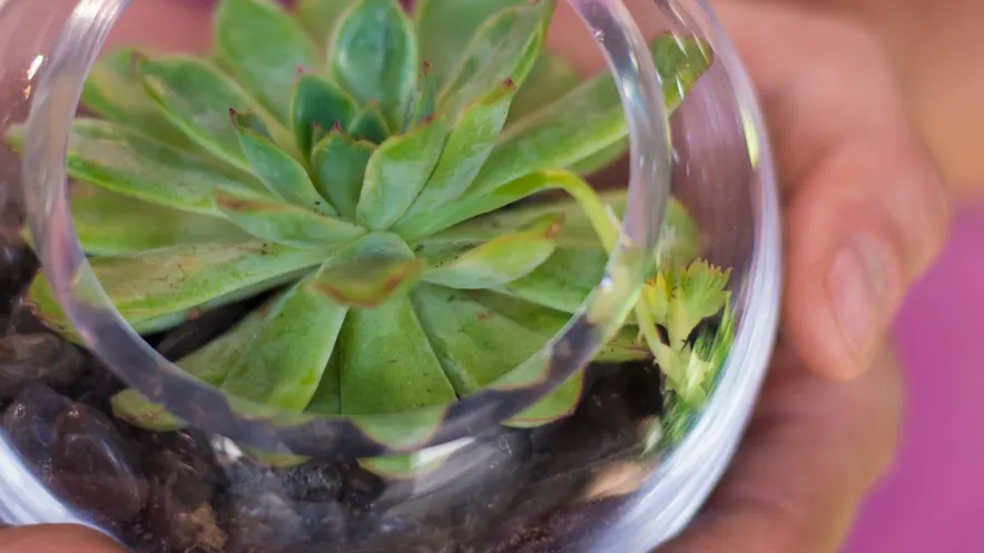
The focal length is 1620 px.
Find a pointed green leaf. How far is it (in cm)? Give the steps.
Location: (576, 229)
Edge pixels: (423, 239), (697, 229)
Apparent size = √((697 − 423)² + (239 − 229)²) = 274 px
True size ≈ 3.5 cm
Depth = focal length × true size / apparent size = 1620 × 3.5 / 274 = 20.7 cm
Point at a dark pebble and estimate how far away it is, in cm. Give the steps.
Location: (76, 454)
Edge pixels: (17, 398), (138, 511)
Apparent size = √((138 − 17)² + (511 − 398)²) = 166 px
True size ≈ 2.0 cm
Depth = focal length × true size / apparent size = 1620 × 2.0 / 166 = 19.5 cm
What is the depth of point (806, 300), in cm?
22.0
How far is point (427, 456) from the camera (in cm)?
18.6
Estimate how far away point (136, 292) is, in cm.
19.4
